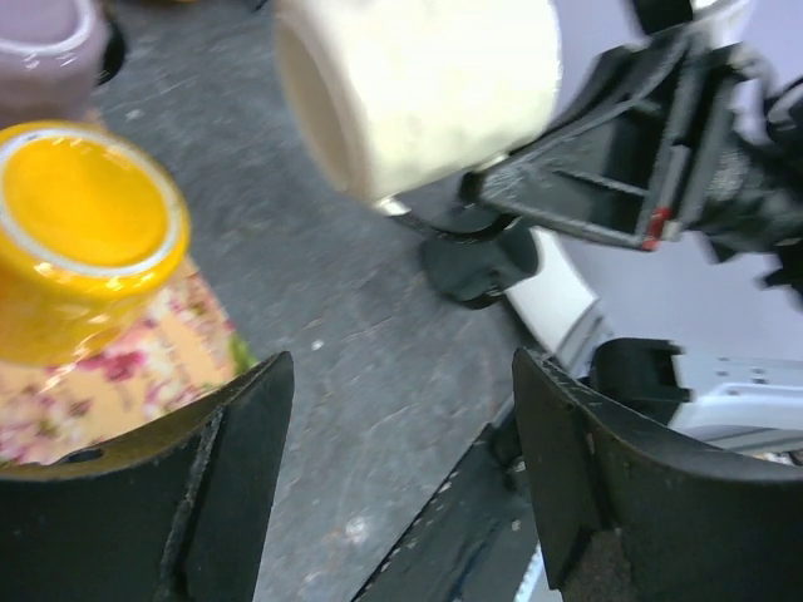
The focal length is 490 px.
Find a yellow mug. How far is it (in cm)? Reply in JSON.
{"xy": [93, 216], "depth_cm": 19.9}
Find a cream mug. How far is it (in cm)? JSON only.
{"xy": [410, 93], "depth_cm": 16.6}
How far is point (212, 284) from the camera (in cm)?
32.6
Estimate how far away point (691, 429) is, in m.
0.433
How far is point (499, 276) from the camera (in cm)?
44.2
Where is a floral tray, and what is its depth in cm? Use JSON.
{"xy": [185, 350], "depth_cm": 29.1}
